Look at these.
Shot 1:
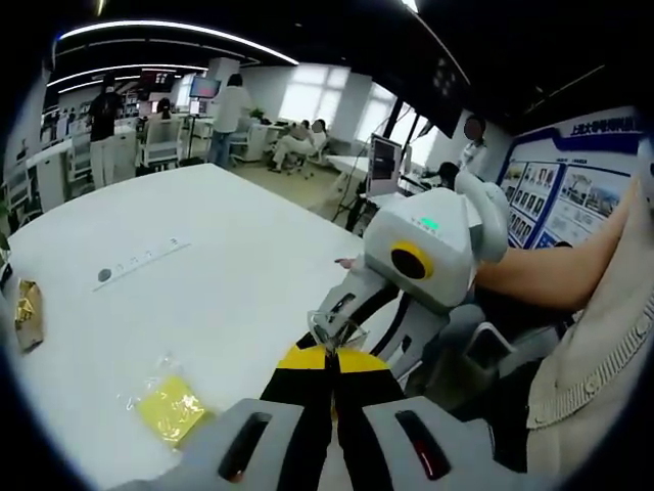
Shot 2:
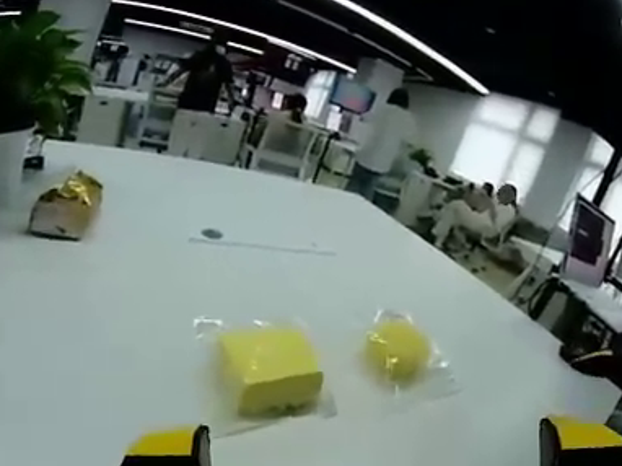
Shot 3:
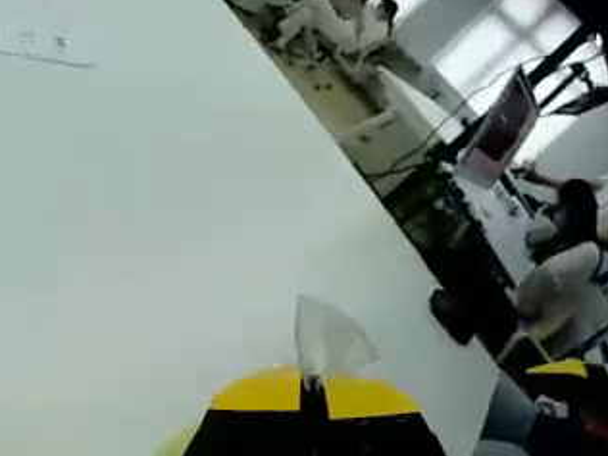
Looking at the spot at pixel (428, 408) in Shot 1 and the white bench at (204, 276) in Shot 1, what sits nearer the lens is the spot at pixel (428, 408) in Shot 1.
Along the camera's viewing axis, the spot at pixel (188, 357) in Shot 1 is 0.249 metres out.
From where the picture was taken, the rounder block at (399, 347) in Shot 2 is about 0.384 metres away.
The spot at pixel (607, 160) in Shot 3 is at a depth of 3.479 metres.
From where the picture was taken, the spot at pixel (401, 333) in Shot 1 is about 0.144 metres away.
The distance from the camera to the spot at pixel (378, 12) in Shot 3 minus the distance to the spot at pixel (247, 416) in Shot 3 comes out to 3.353 metres.
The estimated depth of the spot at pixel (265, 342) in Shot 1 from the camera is 0.328 metres.
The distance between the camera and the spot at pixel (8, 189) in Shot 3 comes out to 0.223 metres.
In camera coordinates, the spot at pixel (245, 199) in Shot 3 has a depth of 0.421 metres.
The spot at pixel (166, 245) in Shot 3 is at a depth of 0.306 metres.
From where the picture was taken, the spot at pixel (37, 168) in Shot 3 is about 0.250 metres away.
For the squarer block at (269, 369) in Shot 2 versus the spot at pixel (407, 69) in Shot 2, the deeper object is the spot at pixel (407, 69) in Shot 2.
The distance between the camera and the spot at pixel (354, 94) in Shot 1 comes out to 4.007 metres.
